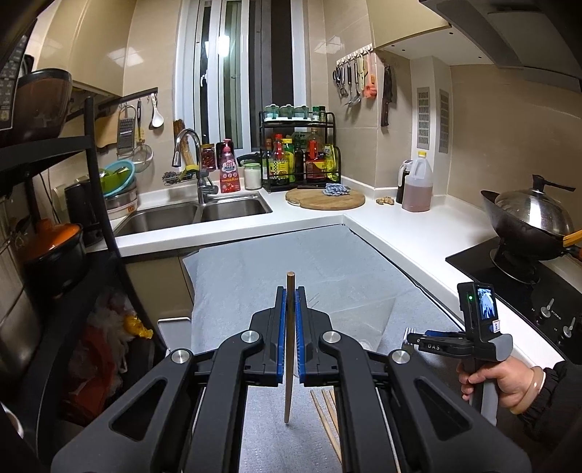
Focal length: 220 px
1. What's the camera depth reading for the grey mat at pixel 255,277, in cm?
54 centimeters
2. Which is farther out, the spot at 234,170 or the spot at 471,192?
the spot at 234,170
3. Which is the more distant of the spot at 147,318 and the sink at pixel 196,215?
the sink at pixel 196,215
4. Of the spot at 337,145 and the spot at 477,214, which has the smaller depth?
the spot at 477,214
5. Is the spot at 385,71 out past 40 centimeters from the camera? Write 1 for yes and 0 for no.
1
